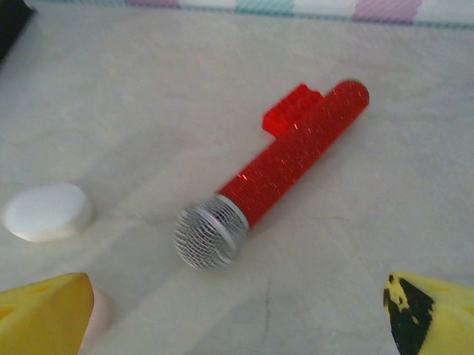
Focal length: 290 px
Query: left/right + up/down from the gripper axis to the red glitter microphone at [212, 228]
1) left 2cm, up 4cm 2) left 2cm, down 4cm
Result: 2) left 2cm, down 4cm
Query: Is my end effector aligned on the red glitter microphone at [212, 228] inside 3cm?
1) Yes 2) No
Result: 2) No
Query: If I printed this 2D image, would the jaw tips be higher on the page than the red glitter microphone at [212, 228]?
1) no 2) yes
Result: 1) no
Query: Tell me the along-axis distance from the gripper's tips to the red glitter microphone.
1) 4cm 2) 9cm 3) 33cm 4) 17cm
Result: 2) 9cm
